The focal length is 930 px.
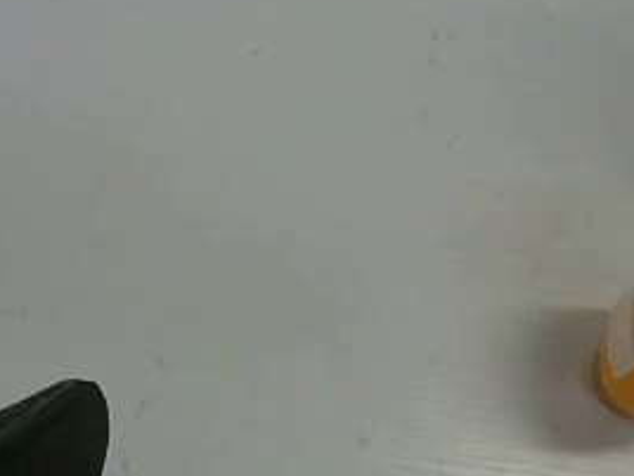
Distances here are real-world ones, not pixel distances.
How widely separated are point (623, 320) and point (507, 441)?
3.43 inches

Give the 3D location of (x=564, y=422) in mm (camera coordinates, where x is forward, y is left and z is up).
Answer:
(390, -108, -80)

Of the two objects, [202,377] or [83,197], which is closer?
[202,377]

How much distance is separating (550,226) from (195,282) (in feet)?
0.533

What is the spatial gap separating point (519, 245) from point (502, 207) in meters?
0.020

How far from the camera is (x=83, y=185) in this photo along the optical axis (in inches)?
16.58

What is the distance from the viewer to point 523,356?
400 millimetres

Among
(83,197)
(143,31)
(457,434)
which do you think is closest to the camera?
(457,434)

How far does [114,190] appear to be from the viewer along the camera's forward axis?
16.57 inches

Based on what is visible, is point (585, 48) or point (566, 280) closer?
point (566, 280)

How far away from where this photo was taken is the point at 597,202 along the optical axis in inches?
16.78

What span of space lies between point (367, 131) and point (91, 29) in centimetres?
13.7

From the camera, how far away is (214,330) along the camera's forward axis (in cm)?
40.0

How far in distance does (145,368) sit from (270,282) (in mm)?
64

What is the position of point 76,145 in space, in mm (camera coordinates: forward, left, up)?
(427, 105, 40)

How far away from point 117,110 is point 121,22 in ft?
0.149

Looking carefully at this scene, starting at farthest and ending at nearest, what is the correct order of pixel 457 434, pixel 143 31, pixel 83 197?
pixel 143 31
pixel 83 197
pixel 457 434

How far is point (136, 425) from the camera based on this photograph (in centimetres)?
38.6

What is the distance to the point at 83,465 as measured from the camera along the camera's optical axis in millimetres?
145

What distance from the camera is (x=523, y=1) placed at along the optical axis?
46.2 centimetres

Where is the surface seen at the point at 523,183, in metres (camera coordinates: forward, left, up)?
(0.428, -0.097, 0.025)

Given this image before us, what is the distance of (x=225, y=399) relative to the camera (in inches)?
15.37

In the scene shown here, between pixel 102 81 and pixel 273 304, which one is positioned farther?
pixel 102 81
